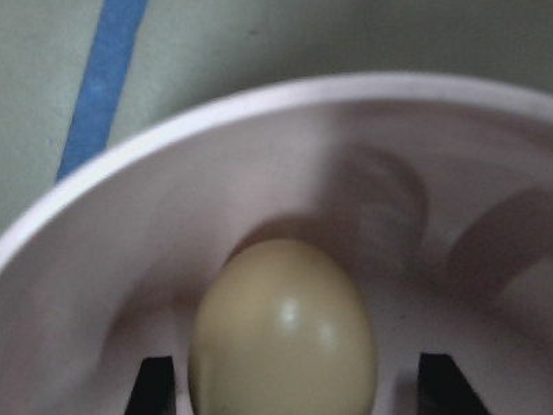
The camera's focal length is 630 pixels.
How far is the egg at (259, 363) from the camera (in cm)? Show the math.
Physical size ≈ 4.1 cm
Edge pixels: (189, 363), (376, 363)
Size in pixels = 376 − 189 = 187 px
Distance = focal length × physical size ÷ size in pixels = 630 × 4.1 ÷ 187 = 13.8 cm
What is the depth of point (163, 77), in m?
0.154
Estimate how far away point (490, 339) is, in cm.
15.4
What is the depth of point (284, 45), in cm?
15.2
